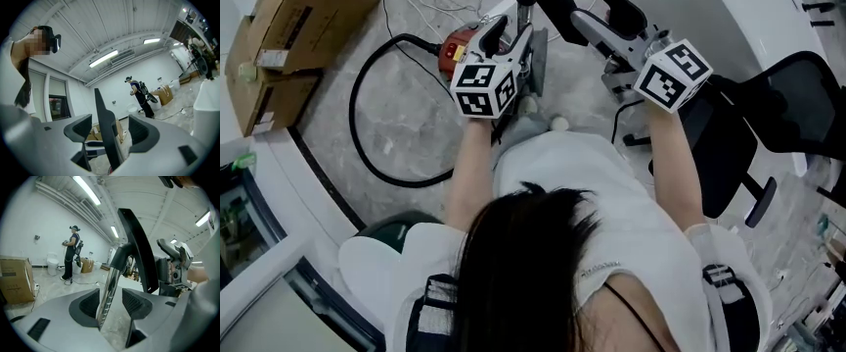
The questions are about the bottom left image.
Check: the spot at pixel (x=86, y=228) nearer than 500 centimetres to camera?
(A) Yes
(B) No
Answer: A
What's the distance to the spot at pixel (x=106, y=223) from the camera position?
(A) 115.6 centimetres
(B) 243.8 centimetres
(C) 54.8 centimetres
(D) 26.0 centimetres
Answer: B
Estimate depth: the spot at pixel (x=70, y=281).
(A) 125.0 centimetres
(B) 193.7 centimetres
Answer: A
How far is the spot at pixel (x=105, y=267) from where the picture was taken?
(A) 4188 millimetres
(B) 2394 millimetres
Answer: A
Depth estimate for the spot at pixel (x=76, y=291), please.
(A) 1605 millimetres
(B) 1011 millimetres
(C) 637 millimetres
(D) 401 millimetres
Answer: B
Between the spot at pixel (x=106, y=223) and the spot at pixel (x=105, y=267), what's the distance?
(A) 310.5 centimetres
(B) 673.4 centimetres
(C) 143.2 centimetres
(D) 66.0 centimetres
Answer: A
